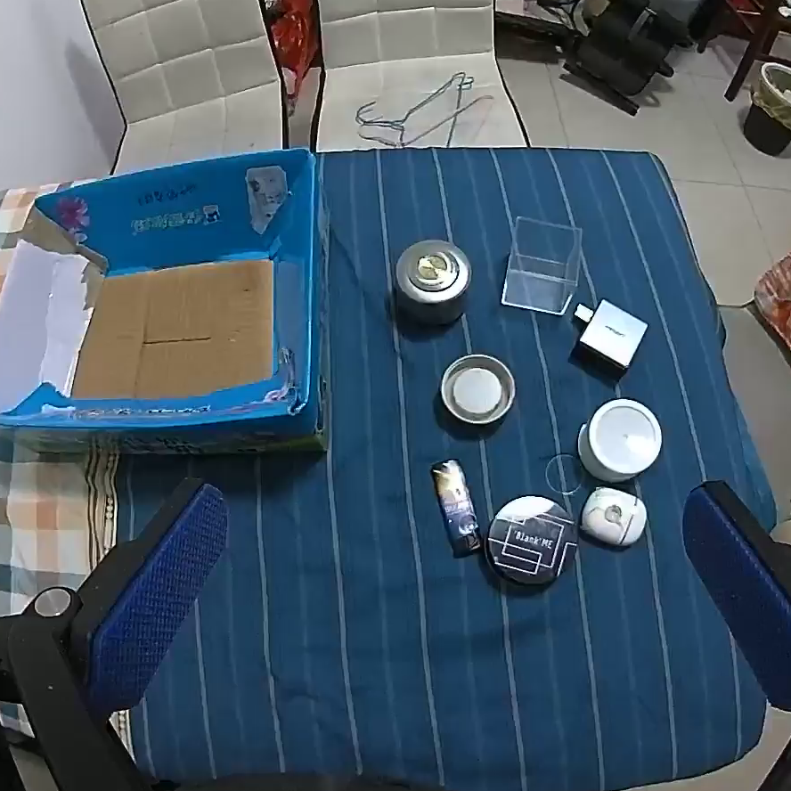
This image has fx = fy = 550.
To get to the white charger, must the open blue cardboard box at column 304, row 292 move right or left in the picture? right
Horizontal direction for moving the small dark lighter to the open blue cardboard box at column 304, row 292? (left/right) left
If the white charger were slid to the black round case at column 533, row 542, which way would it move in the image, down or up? down
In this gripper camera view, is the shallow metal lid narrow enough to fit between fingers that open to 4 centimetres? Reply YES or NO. NO
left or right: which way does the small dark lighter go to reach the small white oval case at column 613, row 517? right
